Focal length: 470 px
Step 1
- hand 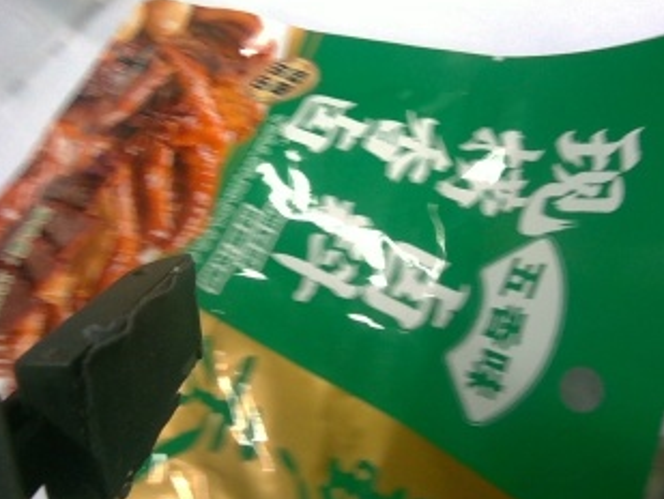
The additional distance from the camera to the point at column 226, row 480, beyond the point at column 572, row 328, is 2 cm.
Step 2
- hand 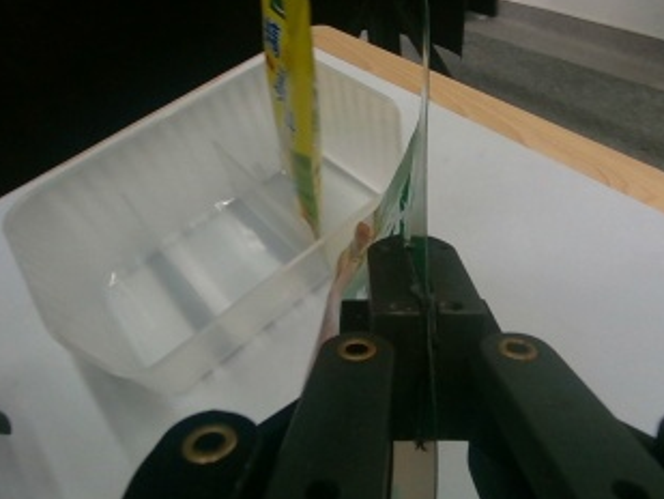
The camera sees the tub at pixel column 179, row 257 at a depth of 38 cm.
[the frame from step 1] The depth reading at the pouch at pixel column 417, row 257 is 12 cm.
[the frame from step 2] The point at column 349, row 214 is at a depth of 37 cm.
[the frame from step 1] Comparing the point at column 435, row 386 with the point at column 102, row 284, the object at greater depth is the point at column 102, row 284.
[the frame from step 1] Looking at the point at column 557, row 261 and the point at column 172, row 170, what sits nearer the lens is the point at column 557, row 261.
